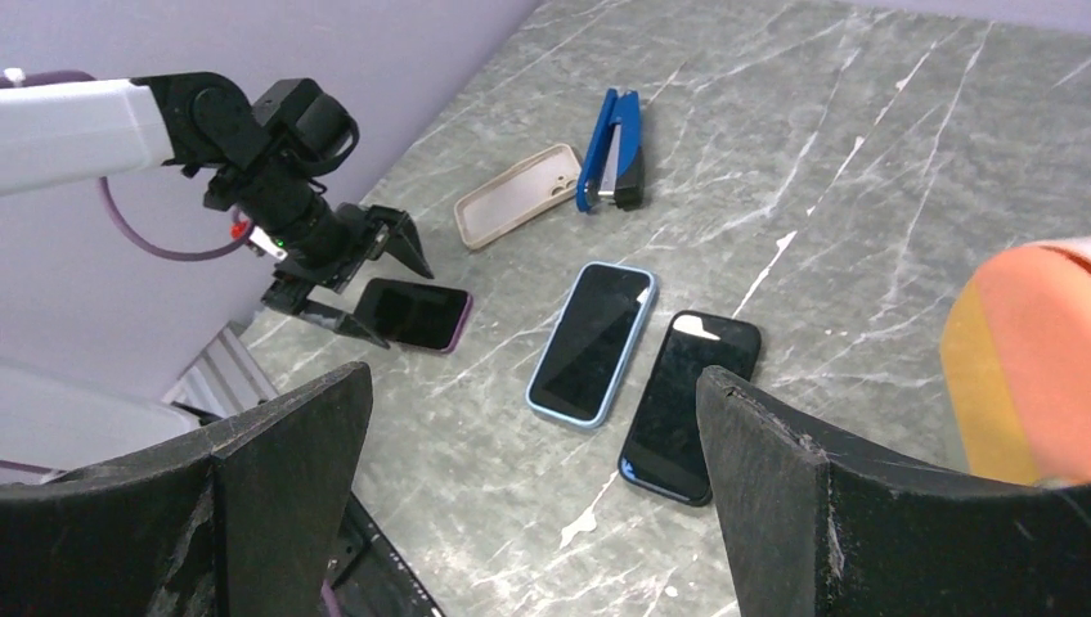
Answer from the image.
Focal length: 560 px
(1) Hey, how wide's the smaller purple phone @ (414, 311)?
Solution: roughly 7.1 centimetres
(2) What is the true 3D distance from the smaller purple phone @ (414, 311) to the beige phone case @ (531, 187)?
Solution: roughly 18.9 centimetres
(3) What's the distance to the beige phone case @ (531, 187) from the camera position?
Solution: roughly 62.5 centimetres
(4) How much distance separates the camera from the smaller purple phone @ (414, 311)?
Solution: roughly 60.2 centimetres
